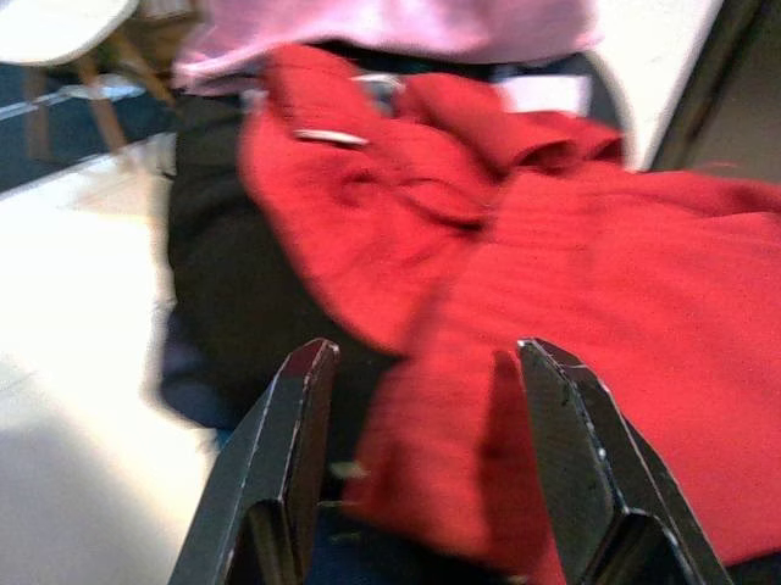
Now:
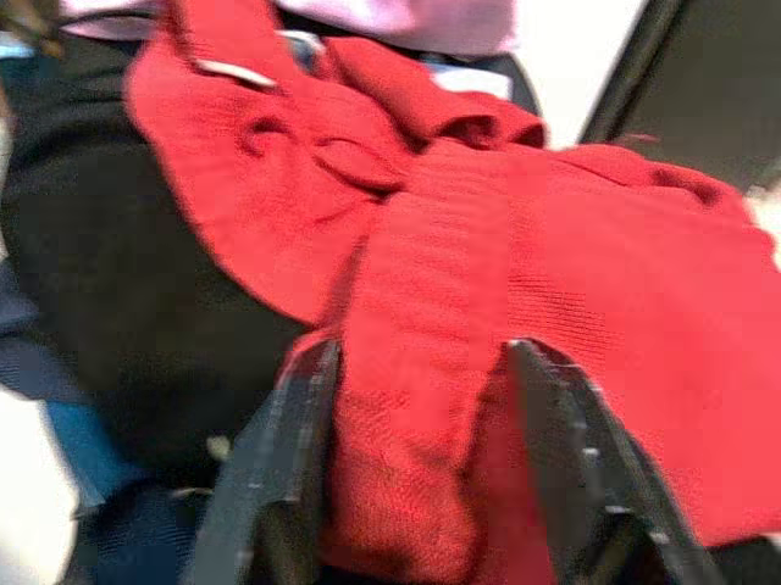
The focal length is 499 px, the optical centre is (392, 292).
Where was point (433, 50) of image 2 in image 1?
[507, 61]
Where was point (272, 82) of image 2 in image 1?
[362, 140]
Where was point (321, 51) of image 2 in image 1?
[400, 90]
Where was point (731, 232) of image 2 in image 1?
out of view
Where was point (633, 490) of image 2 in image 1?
on the gripper
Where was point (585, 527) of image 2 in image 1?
on the gripper
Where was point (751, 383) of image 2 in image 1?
out of view
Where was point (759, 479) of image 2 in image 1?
out of view
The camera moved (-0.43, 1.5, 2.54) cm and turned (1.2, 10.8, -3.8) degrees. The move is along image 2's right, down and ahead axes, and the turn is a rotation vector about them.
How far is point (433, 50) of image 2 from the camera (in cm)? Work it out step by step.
Same point in image 1: (507, 61)
Lens distortion: small
Without the rotation = (507, 61) rotated by (-1.2, -10.8, 3.8) degrees = (424, 84)
Shift in y = 84 − 50 = 34 px
Pixels from centre = 84 − 292 = -208 px
Depth = (focal length × move down − pixels from centre × move ahead) ÷ shift = (499 × 1.5 − (-208) × 2.54) ÷ 34 = (748.5 − (-528.32)) ÷ 34 = 1276.82 ÷ 34 = 37.6 cm
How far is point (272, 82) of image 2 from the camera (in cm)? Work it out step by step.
Same point in image 1: (362, 140)
Lens distortion: small
Without the rotation = (362, 140) rotated by (-1.2, -10.8, 3.8) degrees = (276, 142)
Shift in y = 142 − 82 = 60 px
Pixels from centre = 142 − 292 = -150 px
Depth = (focal length × move down − pixels from centre × move ahead) ÷ shift = (499 × 1.5 − (-150) × 2.54) ÷ 60 = (748.5 − (-381)) ÷ 60 = 1129.5 ÷ 60 = 18.8 cm
